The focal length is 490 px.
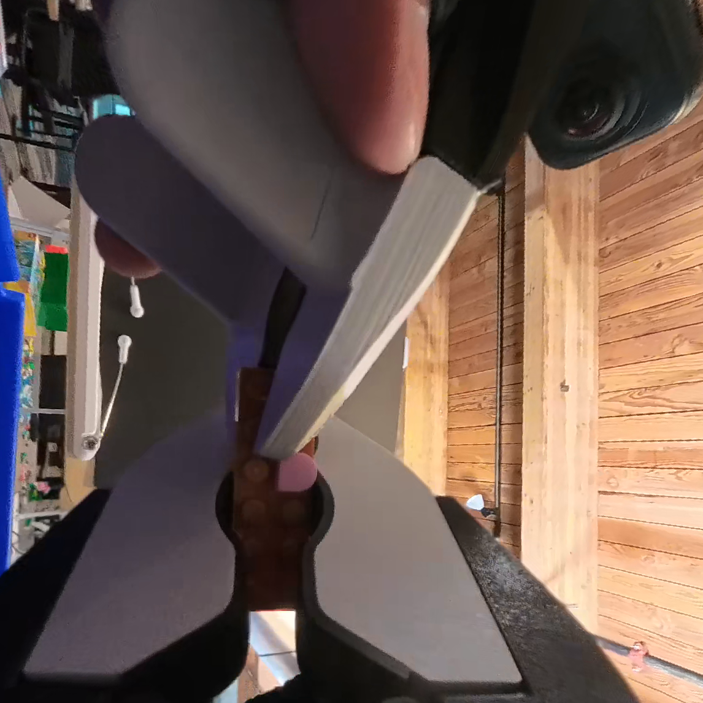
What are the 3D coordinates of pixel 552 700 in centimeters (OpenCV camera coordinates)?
(2.5, 4.4, 5.9)

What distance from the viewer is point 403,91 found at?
0.253 feet

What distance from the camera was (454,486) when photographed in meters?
3.708

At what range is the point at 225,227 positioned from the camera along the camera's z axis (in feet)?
0.367

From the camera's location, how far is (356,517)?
8.7 centimetres

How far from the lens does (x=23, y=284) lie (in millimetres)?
1361

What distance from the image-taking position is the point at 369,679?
0.061m

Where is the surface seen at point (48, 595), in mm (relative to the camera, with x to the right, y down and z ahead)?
(-44, 36, 61)

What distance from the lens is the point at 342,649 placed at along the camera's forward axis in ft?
0.205

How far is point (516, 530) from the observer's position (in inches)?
124.10

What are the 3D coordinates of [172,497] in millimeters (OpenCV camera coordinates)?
(-34, 28, 85)

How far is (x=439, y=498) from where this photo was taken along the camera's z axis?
9.5 cm
